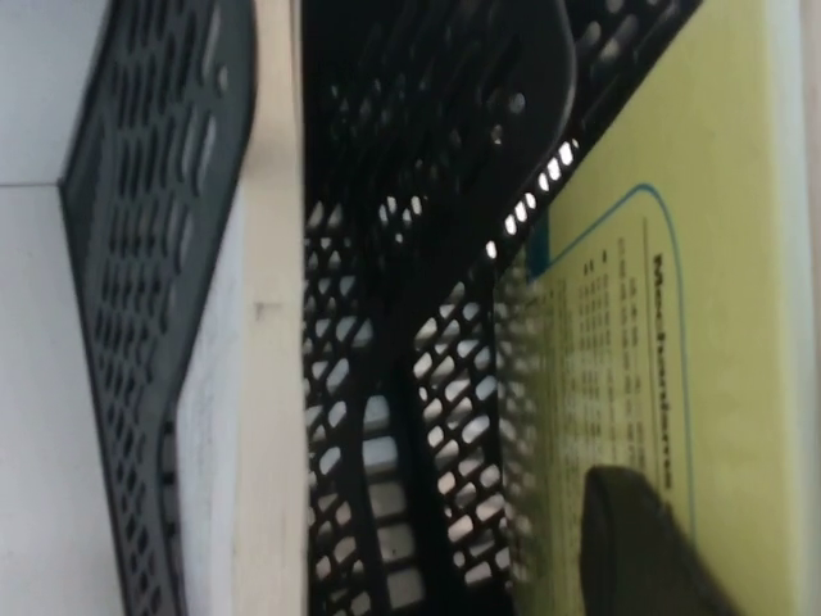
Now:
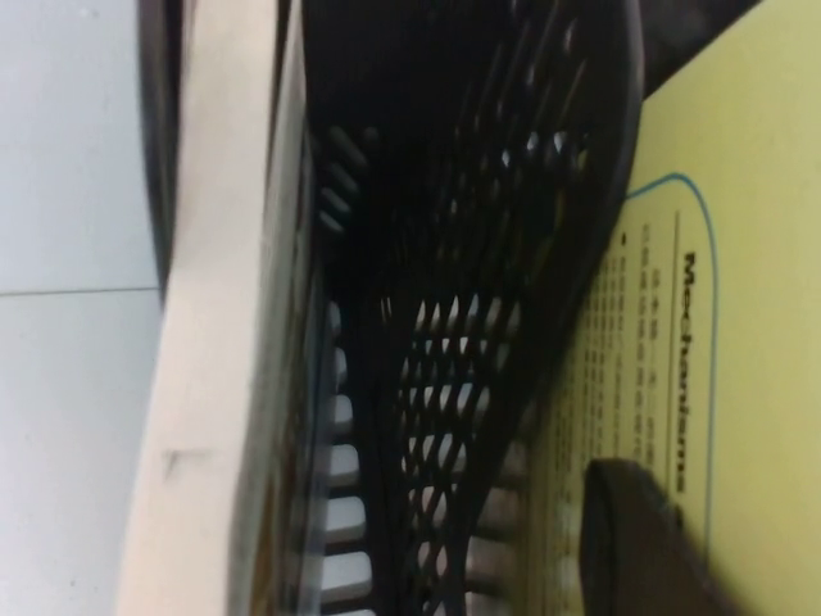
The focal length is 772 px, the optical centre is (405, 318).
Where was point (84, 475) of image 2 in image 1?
out of view
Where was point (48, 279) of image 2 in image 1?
out of view
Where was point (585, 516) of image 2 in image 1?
on the gripper
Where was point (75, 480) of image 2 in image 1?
out of view
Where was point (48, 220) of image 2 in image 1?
out of view
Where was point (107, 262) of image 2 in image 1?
out of view
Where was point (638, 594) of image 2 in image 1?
on the gripper
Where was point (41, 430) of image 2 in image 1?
out of view
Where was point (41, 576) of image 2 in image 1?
out of view
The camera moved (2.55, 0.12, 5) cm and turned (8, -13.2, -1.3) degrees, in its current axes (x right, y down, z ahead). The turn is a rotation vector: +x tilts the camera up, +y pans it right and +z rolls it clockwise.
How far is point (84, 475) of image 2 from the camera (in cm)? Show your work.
Same point in image 1: out of view, so can't triangulate
Estimated depth: about 36.1 cm
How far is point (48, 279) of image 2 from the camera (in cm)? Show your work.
Same point in image 1: out of view, so can't triangulate
Estimated depth: about 38.6 cm
